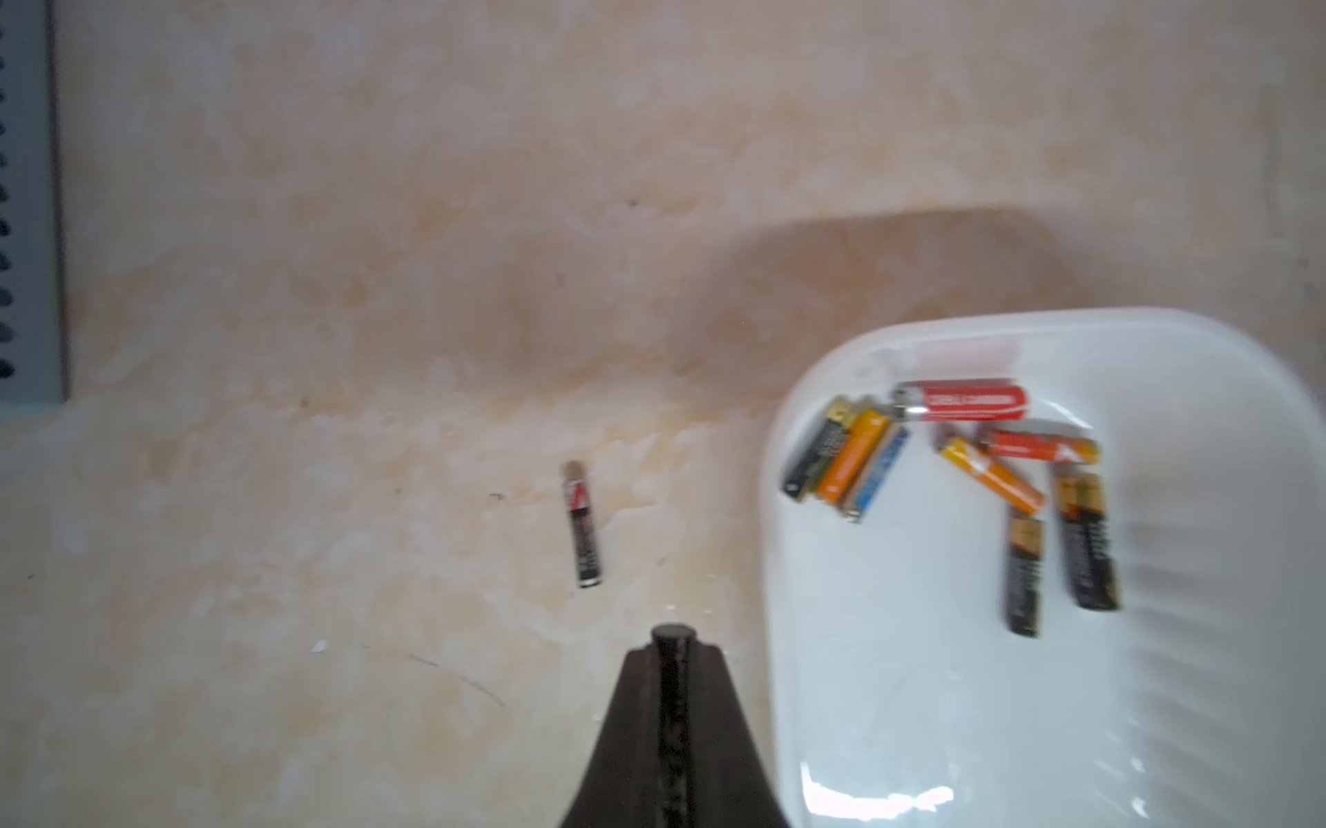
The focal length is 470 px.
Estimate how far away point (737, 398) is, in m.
0.21
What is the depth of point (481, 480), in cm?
21.1
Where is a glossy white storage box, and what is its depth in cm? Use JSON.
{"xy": [1148, 717], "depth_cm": 18.4}
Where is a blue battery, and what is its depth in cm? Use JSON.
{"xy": [858, 498], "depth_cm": 19.3}
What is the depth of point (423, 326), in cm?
21.9
